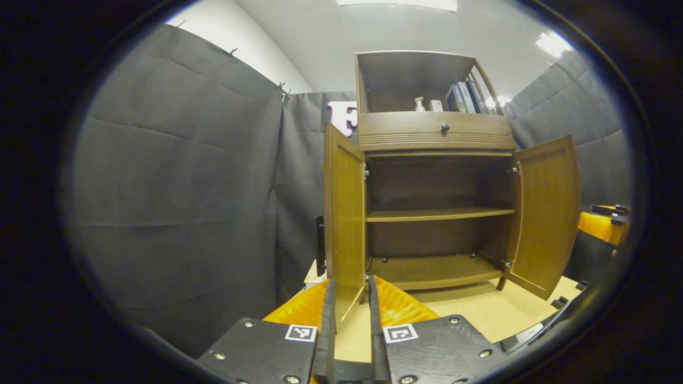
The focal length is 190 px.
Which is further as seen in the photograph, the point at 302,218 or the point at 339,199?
the point at 302,218

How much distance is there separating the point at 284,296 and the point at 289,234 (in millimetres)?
532

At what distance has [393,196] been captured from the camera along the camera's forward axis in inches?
38.47

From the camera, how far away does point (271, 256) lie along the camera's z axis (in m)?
1.054

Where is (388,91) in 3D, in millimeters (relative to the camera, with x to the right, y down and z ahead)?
(296, -730, 1019)

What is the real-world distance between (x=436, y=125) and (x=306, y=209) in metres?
0.982

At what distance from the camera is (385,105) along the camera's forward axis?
1030 millimetres

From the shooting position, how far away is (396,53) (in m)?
0.689

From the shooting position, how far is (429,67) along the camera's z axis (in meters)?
0.736

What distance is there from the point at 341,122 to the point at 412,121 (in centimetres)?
89.7

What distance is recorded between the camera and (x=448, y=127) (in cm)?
55.0

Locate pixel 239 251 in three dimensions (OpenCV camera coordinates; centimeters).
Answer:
(-54.7, 36.5, 85.3)

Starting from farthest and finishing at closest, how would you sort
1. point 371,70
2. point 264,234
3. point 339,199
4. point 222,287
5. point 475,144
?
point 264,234, point 371,70, point 222,287, point 475,144, point 339,199

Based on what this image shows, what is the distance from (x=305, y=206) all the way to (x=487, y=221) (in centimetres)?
112.1

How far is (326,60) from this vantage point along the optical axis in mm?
2035

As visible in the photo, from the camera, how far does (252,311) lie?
2.598ft

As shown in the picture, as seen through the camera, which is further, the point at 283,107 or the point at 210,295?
the point at 283,107

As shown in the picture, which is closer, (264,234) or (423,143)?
(423,143)

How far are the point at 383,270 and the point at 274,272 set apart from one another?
679 millimetres

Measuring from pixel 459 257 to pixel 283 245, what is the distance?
1092 mm

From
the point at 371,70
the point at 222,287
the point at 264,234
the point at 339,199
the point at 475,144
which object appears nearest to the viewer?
the point at 339,199

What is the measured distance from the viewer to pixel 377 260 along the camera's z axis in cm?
94.1

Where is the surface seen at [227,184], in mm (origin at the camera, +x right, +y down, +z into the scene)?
(-604, -38, 865)
